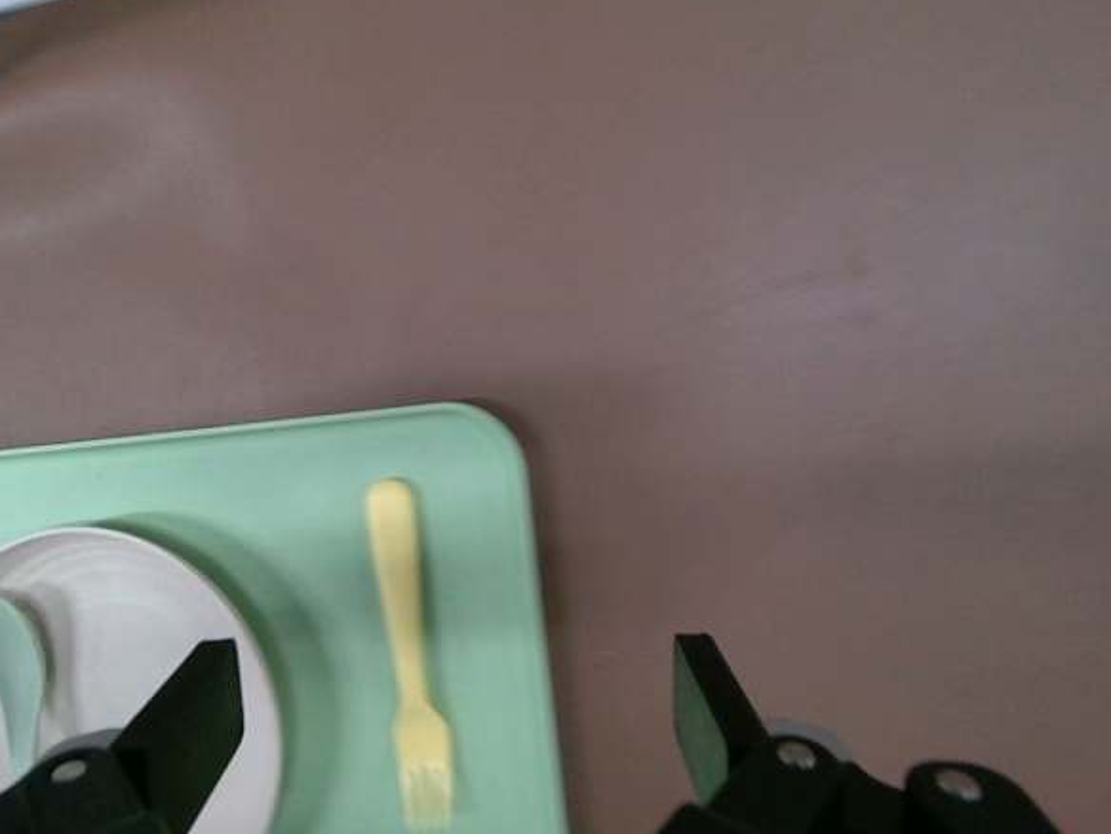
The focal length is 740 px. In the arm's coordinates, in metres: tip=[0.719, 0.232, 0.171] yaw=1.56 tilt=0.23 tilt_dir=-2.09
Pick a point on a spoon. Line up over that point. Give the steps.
Spoon: at (0, 633)
Spot straight below the gripper: (555, 511)
Gap right in the picture ≈ -0.278 m
Gap up in the picture ≈ -0.066 m
Picture right, in the arm's axes = (cos(yaw), sin(yaw)) = (cos(1.56), sin(1.56)) = (0.011, 1.000)
Picture up, in the arm's axes = (-sin(yaw), cos(yaw)) = (-1.000, 0.011)
Move = gap right · picture right + gap up · picture up = -0.278 · (0.011, 1.000) + (-0.066) · (-1.000, 0.011) = (0.063, -0.279) m
Goal = tip + move = (0.719, 0.232) + (0.063, -0.279) = (0.782, -0.047) m
Distance to move = √(0.063² + (-0.279)²) = 0.286 m
Lined up to begin with (within 0.02 m)? 0.286 ≥ 0.02, so no
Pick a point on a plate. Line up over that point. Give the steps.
Plate: at (118, 606)
Spot straight below the gripper: (555, 511)
Gap right in the picture ≈ -0.220 m
Gap up in the picture ≈ -0.053 m
Picture right, in the arm's axes = (cos(yaw), sin(yaw)) = (cos(1.56), sin(1.56)) = (0.011, 1.000)
Picture up, in the arm's axes = (-sin(yaw), cos(yaw)) = (-1.000, 0.011)
Move = gap right · picture right + gap up · picture up = -0.220 · (0.011, 1.000) + (-0.053) · (-1.000, 0.011) = (0.051, -0.221) m
Goal = tip + move = (0.719, 0.232) + (0.051, -0.221) = (0.770, 0.011) m
Distance to move = √(0.051² + (-0.221)²) = 0.227 m
Lined up to begin with (within 0.02 m)? 0.227 ≥ 0.02, so no
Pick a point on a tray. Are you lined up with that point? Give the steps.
Tray: at (259, 501)
Spot straight below the gripper: (555, 511)
Gap right in the picture ≈ -0.143 m
Gap up in the picture ≈ 0.001 m
Picture right, in the arm's axes = (cos(yaw), sin(yaw)) = (cos(1.56), sin(1.56)) = (0.011, 1.000)
Picture up, in the arm's axes = (-sin(yaw), cos(yaw)) = (-1.000, 0.011)
Move = gap right · picture right + gap up · picture up = -0.143 · (0.011, 1.000) + 0.001 · (-1.000, 0.011) = (-0.003, -0.143) m
Goal = tip + move = (0.719, 0.232) + (-0.003, -0.143) = (0.716, 0.089) m
Distance to move = √((-0.003)² + (-0.143)²) = 0.143 m
Lined up (within 0.02 m)? 0.143 ≥ 0.02, so no
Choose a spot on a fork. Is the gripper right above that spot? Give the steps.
Fork: at (419, 730)
Spot straight below the gripper: (555, 511)
Gap right in the picture ≈ -0.064 m
Gap up in the picture ≈ -0.103 m
Picture right, in the arm's axes = (cos(yaw), sin(yaw)) = (cos(1.56), sin(1.56)) = (0.011, 1.000)
Picture up, in the arm's axes = (-sin(yaw), cos(yaw)) = (-1.000, 0.011)
Move = gap right · picture right + gap up · picture up = -0.064 · (0.011, 1.000) + (-0.103) · (-1.000, 0.011) = (0.102, -0.065) m
Goal = tip + move = (0.719, 0.232) + (0.102, -0.065) = (0.821, 0.167) m
Distance to move = √(0.102² + (-0.065)²) = 0.121 m
Lined up (within 0.02 m)? 0.121 ≥ 0.02, so no
